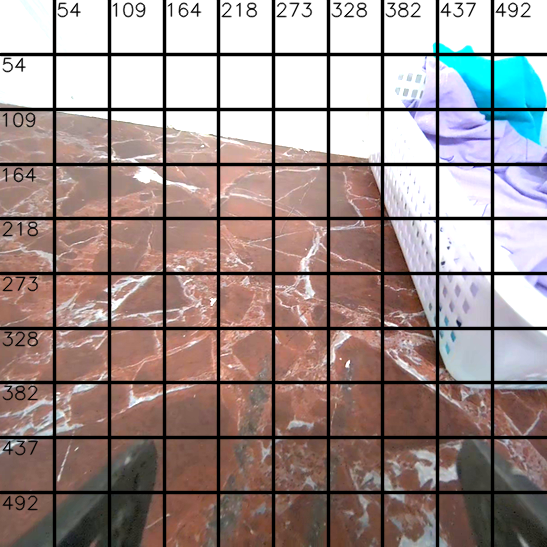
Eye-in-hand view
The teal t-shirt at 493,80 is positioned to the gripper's right.
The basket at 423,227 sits 6.6 in from the gripper's fingertips.
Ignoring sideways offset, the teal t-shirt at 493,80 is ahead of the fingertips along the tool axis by 12.0 in.
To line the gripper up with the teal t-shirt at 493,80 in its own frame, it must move 4.5 in up.
